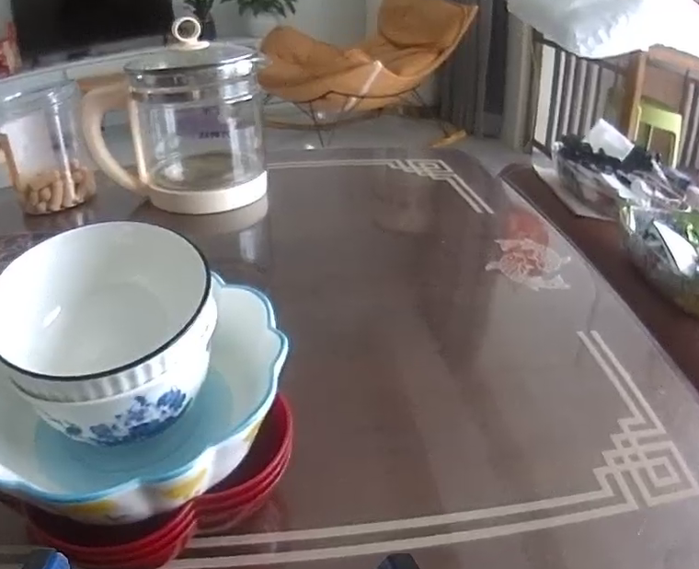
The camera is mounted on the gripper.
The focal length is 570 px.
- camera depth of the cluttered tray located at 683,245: 0.691 m.
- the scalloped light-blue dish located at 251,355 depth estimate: 0.280 m.
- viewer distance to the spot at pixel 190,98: 0.575 m.
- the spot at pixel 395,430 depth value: 0.360 m.
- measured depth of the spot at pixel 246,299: 0.307 m.
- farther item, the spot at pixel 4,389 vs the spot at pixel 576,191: The spot at pixel 576,191.
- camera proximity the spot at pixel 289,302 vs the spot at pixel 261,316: The spot at pixel 261,316.
